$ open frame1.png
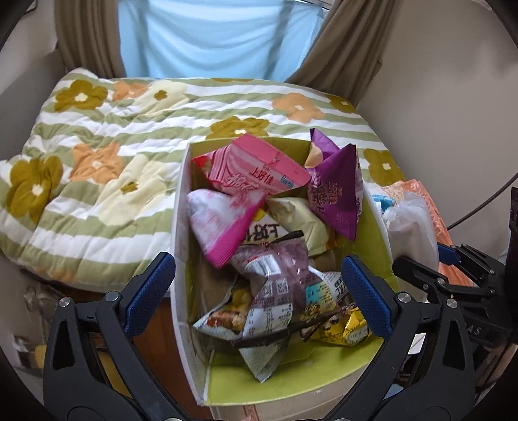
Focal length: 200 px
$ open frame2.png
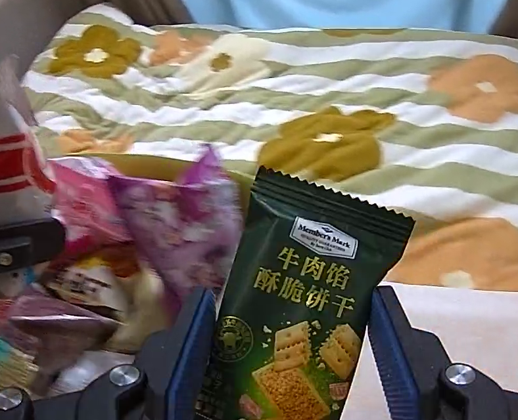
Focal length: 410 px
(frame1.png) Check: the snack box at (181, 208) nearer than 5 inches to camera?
No.
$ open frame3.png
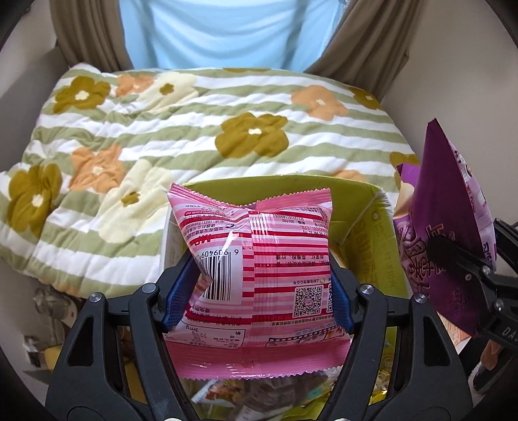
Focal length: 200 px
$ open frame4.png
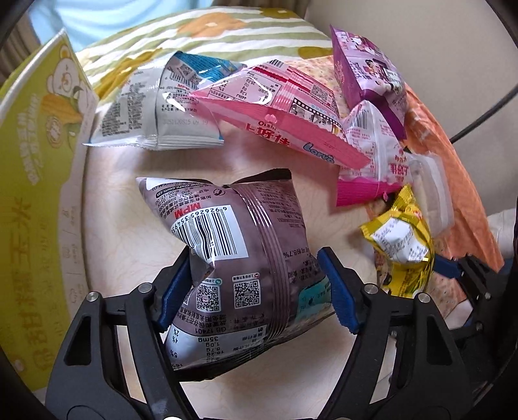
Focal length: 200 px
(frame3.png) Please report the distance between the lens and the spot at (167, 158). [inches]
23.9 inches.
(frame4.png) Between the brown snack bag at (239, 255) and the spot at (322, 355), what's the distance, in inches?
5.0 inches.
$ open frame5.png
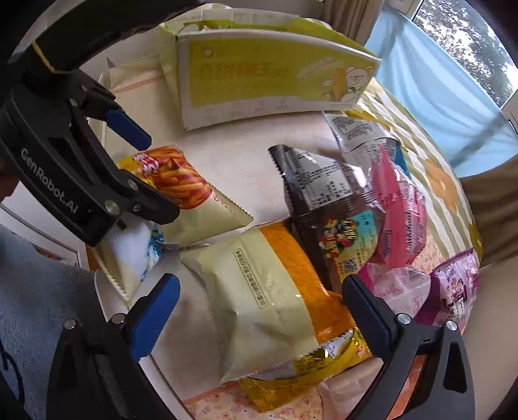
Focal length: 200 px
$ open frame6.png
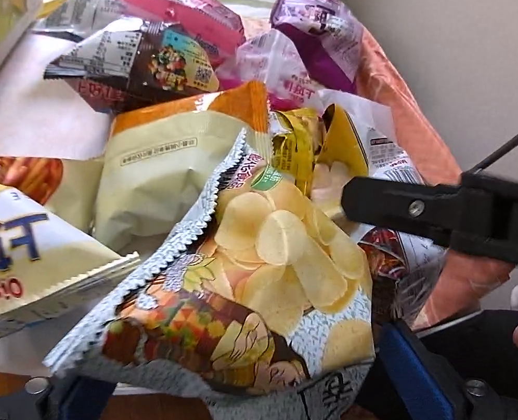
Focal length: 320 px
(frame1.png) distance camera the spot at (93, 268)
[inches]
15.1 inches.
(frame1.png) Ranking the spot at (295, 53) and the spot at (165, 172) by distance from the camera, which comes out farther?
The spot at (295, 53).
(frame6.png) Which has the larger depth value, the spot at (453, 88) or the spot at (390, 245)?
The spot at (453, 88).
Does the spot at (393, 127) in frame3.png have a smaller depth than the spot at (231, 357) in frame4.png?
No.
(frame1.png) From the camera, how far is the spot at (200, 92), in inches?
35.7 inches.
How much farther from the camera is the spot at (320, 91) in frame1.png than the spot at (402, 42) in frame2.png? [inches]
9.1 inches.
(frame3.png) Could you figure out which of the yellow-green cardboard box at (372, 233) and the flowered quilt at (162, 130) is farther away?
The flowered quilt.
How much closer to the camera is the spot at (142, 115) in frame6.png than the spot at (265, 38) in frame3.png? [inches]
30.2 inches.
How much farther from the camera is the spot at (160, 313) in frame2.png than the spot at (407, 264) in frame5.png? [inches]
6.6 inches.
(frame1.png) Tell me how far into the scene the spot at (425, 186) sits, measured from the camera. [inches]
32.2 inches.
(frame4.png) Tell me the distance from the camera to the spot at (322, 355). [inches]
4.7 inches.
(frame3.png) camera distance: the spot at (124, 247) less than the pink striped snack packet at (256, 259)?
No.
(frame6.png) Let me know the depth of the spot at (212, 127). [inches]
6.7 inches.
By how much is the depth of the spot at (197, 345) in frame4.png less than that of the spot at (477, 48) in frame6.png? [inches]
20.2 inches.
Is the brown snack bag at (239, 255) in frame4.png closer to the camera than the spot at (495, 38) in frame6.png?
Yes.
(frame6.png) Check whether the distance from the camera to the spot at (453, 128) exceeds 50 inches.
No.
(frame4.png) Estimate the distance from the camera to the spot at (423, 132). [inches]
7.3 inches.
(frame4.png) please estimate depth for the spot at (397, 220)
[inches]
5.0 inches.
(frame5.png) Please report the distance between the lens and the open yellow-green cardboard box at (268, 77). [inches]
6.9 inches.
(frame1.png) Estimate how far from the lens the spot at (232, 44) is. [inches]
40.3 inches.
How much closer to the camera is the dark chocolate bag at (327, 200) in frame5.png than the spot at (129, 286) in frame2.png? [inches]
8.2 inches.
